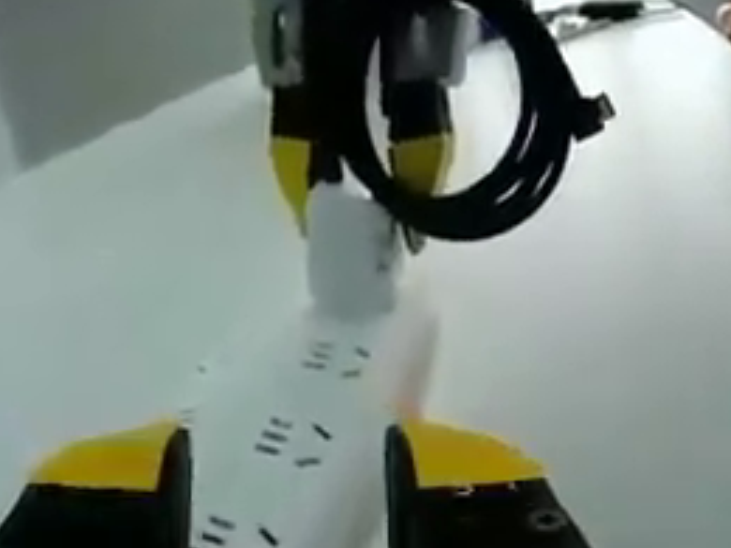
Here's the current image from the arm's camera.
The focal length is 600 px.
deeper of the point at column 361, row 389 and the point at column 442, row 327 ... point at column 442, row 327
the point at column 397, row 501/the point at column 482, row 285 closer to camera ... point at column 397, row 501
the point at column 209, row 487 depth (from camera) (centimetres) ... 18
the point at column 141, row 521 camera depth (centimetres) ... 8
